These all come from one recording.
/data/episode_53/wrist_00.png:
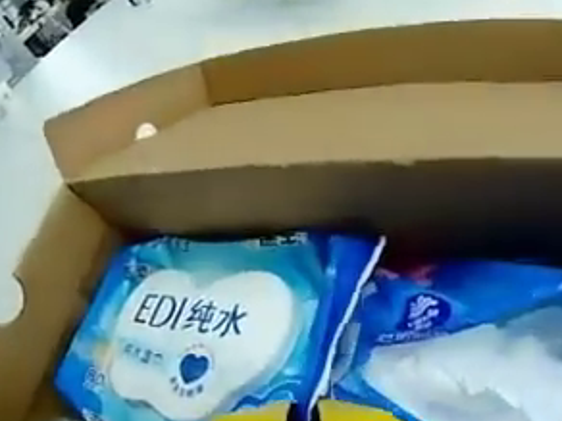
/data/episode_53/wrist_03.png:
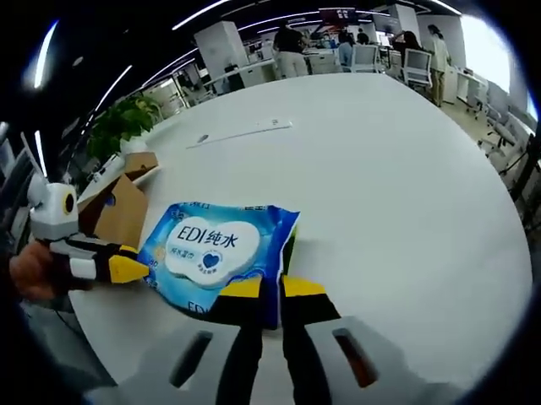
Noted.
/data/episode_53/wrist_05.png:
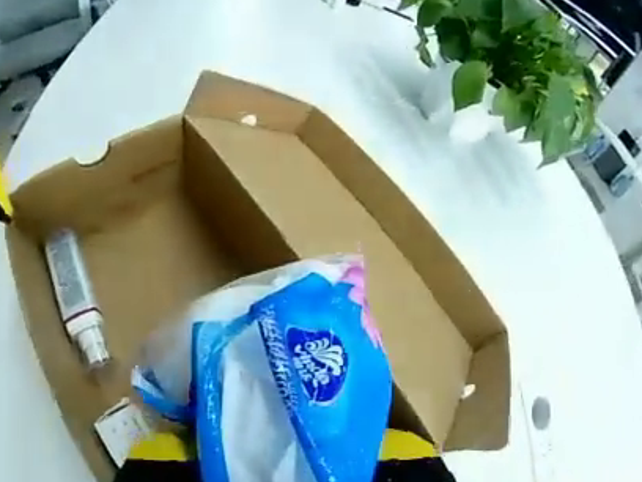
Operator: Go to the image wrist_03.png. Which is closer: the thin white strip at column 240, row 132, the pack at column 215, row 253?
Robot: The pack.
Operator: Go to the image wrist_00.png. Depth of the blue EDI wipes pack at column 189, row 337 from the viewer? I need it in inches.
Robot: About 6.4 inches.
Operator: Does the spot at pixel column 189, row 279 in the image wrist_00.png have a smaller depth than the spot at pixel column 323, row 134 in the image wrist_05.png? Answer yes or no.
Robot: Yes.
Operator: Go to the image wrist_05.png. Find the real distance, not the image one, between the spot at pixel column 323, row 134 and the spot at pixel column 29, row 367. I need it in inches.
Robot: About 13.7 inches.
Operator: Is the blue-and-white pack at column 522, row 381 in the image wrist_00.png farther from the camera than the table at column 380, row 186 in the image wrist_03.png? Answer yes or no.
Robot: No.
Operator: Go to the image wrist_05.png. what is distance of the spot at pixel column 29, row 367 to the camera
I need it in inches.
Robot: About 6.6 inches.
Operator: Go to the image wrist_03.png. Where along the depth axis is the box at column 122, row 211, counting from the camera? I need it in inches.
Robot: About 8.9 inches.
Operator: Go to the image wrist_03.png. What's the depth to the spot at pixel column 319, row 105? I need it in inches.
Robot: About 15.6 inches.
